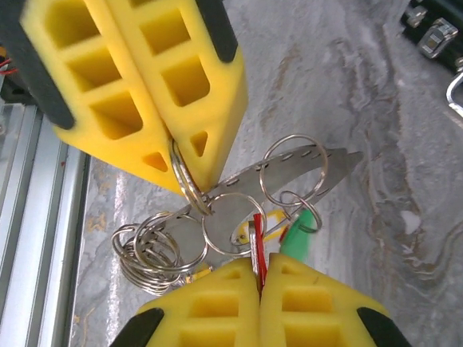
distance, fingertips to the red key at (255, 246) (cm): 1.2
